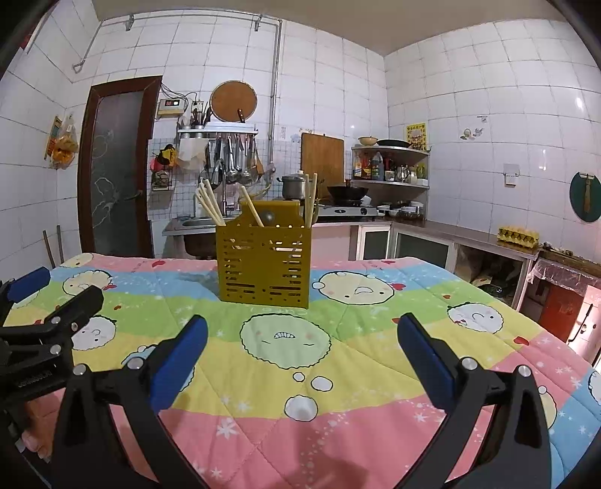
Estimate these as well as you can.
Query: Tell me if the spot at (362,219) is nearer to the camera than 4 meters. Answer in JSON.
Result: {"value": true}
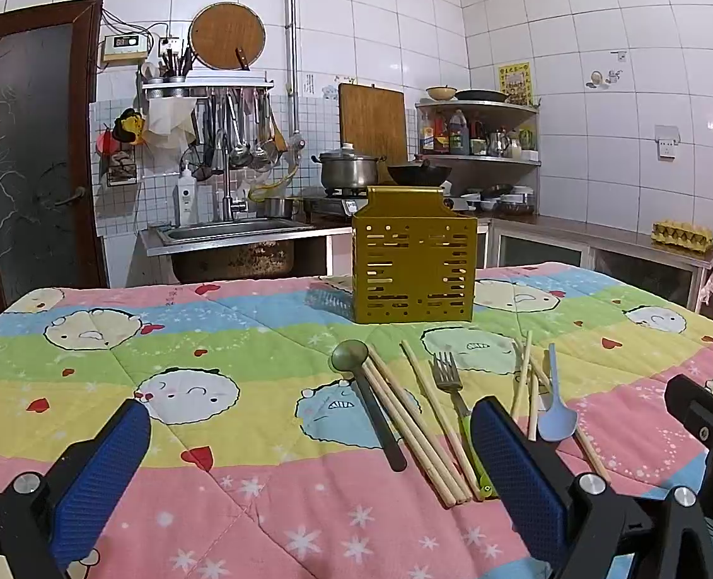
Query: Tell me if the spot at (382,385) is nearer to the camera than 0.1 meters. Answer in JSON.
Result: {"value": false}
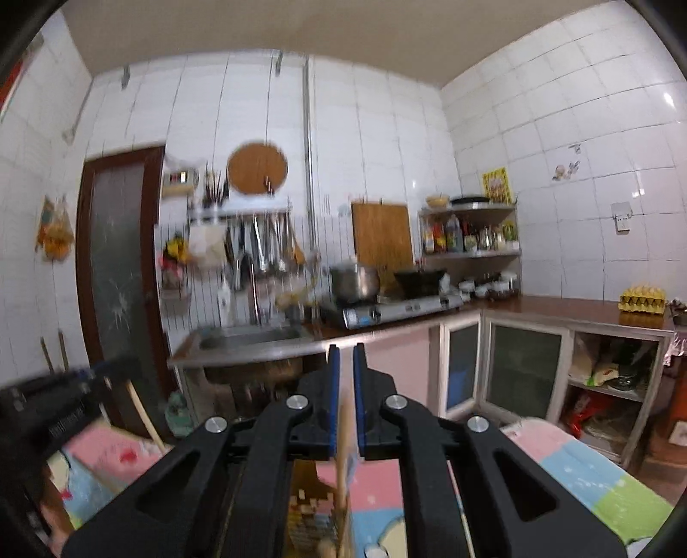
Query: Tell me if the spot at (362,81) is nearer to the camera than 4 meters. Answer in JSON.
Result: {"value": true}
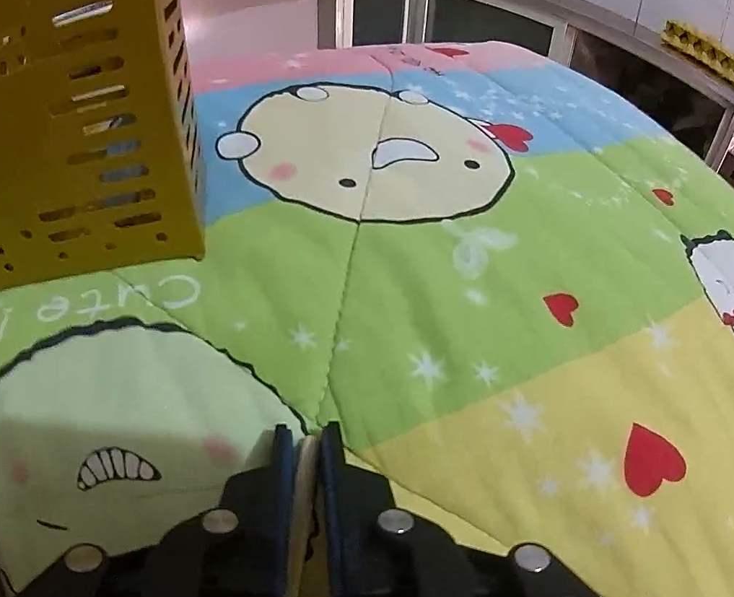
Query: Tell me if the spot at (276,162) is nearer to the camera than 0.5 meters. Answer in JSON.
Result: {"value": true}
